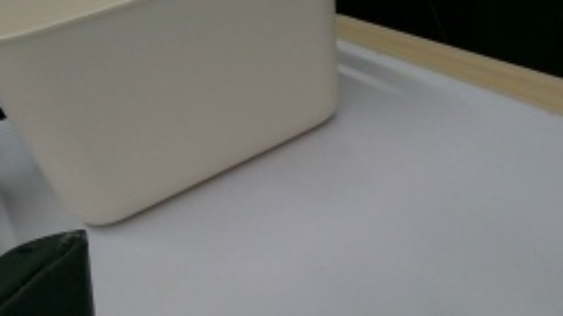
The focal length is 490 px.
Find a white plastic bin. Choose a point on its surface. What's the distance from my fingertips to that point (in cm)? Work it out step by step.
Where the fingertips would meet: at (321, 247), depth ~ 11.2 cm
White plastic bin: at (150, 44), depth ~ 29.9 cm
Forward = object depth - fingertip depth = 29.9 - 11.2 = 18.7 cm
Right of the fingertips ~ -8.8 cm
Down from the fingertips ~ -10.9 cm
Total distance = sqrt(forward**2 + right**2 + down**2) = sqrt(18.7**2 + (-8.8)**2 + (-10.9)**2) = 23.4 cm
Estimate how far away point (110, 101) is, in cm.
30.3
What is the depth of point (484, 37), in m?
1.318
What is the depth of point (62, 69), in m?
0.279
